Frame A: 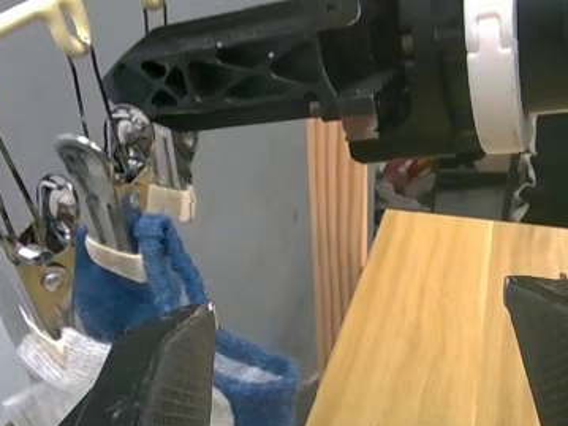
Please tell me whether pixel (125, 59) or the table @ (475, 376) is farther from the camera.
The table @ (475, 376)

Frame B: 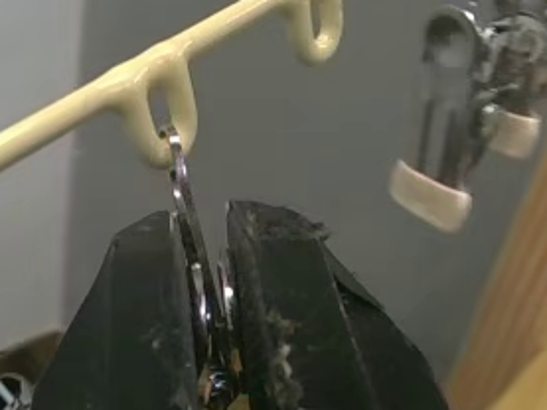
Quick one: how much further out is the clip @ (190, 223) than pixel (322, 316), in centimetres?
2.1 cm

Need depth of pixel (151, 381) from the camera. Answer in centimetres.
7.0 cm

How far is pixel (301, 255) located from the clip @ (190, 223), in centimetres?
1.8 cm

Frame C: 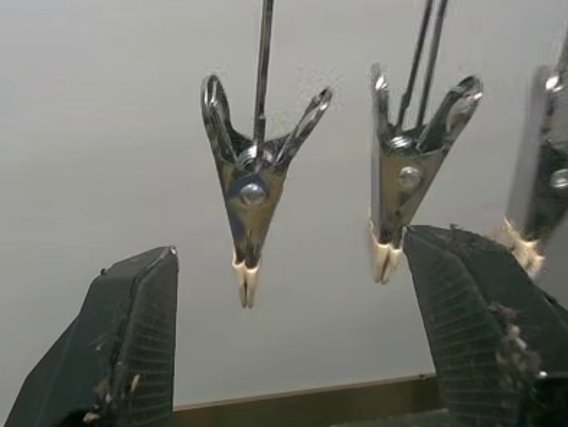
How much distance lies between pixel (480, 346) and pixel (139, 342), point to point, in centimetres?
4.5 cm

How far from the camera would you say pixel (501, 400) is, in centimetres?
7.0 cm

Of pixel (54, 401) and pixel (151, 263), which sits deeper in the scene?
Pixel (151, 263)

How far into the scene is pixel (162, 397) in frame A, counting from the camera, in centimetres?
7.6 cm

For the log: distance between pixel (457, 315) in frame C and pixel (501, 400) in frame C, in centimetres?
1.6 cm

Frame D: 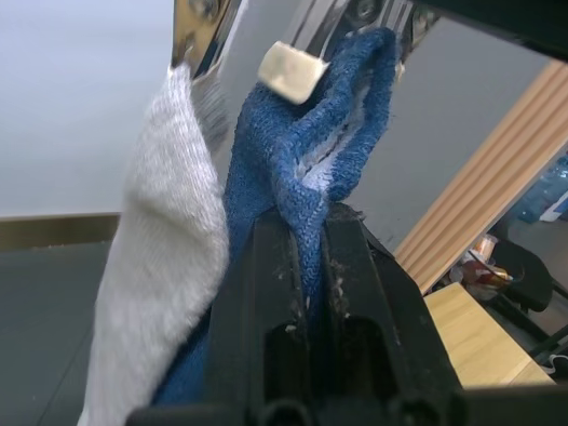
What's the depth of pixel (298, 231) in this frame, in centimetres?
8.2 cm

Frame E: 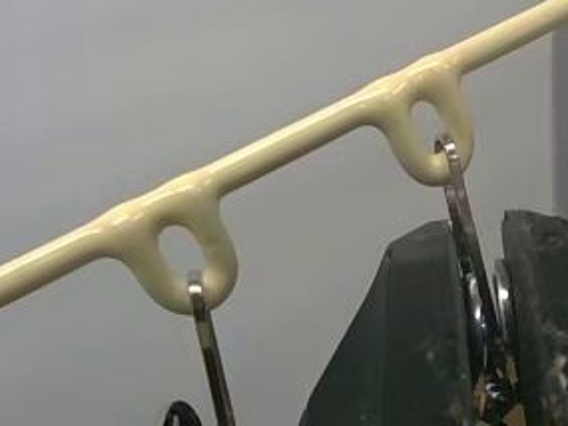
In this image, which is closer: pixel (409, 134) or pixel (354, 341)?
Pixel (354, 341)

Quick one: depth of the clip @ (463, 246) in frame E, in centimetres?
9.4 cm

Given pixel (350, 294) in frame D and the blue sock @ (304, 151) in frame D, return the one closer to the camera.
Pixel (350, 294) in frame D

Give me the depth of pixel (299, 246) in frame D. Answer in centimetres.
8.1 cm

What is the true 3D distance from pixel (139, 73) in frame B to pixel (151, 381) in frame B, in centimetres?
4.9 cm

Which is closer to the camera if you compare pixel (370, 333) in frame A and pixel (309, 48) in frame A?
Pixel (309, 48) in frame A

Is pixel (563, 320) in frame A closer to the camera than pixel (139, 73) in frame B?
Yes

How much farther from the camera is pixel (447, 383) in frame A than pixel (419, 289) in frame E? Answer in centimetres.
31.2 cm

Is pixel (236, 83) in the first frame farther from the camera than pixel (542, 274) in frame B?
No

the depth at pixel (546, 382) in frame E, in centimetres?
6.7 cm

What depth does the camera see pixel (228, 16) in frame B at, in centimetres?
11.8 cm

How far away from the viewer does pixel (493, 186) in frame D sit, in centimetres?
33.9 cm

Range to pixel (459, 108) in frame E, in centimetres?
11.6 cm

